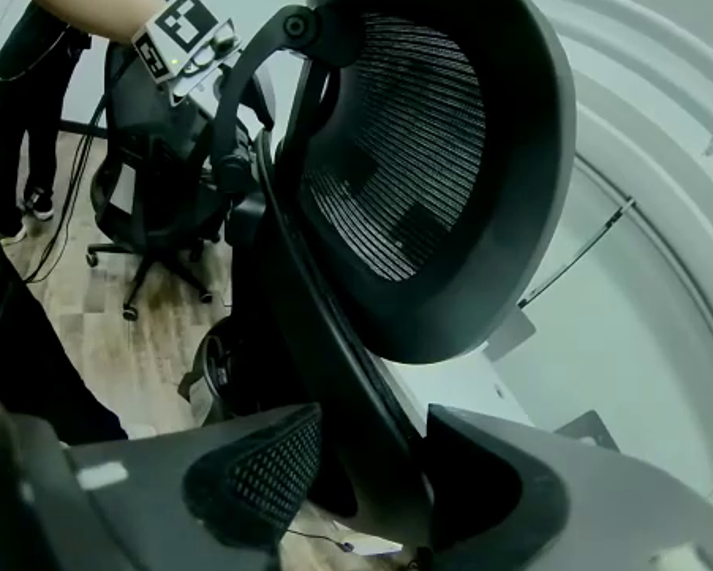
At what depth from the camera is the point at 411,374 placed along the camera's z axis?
57.4 cm

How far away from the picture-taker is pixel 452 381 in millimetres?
656

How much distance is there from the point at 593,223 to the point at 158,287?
2.164 m

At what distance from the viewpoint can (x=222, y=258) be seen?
144.1 cm

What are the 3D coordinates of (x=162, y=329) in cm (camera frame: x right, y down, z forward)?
(-88.7, 19.1, 92.5)

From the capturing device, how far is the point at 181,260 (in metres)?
1.228

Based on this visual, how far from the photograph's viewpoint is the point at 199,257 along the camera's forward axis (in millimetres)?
1332

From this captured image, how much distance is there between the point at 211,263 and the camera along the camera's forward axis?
1359mm

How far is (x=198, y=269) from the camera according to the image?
1.268 meters

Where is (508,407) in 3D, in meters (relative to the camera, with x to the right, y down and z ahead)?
(0.579, 0.469, 0.748)

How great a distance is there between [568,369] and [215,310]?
1.804 meters

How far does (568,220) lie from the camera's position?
0.907 meters

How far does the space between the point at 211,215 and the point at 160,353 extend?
62.2cm

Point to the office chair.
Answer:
[407, 165]

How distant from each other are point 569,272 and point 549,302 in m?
0.180
